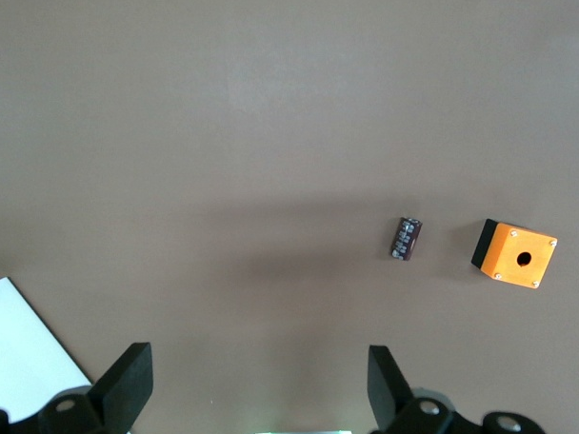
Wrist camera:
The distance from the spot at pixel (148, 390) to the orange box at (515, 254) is 52.4 cm.
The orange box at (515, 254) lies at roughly 51.3 cm from the camera.
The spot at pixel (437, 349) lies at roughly 61.6 cm from the camera.
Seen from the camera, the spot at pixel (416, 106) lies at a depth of 52.7 cm.
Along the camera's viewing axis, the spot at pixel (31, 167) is 54.9 cm out.
